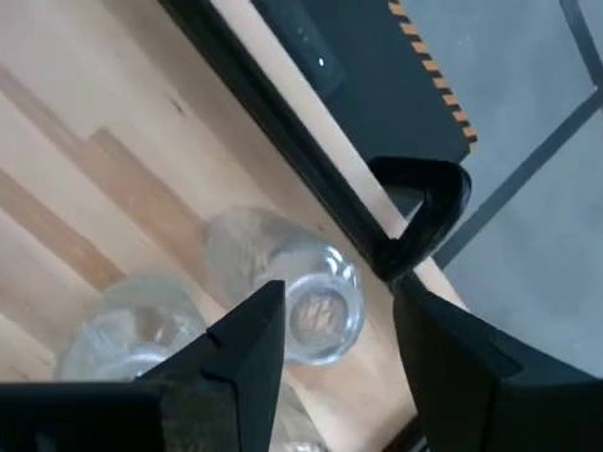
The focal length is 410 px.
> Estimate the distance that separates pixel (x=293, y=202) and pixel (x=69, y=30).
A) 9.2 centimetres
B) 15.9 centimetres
B
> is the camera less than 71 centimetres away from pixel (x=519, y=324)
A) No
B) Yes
A
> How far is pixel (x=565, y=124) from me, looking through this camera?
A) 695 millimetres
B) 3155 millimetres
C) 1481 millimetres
C
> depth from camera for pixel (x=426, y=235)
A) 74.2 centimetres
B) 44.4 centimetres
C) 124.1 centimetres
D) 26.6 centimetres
D
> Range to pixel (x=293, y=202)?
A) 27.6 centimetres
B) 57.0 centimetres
A
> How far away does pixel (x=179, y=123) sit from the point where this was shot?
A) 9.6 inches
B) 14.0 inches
A
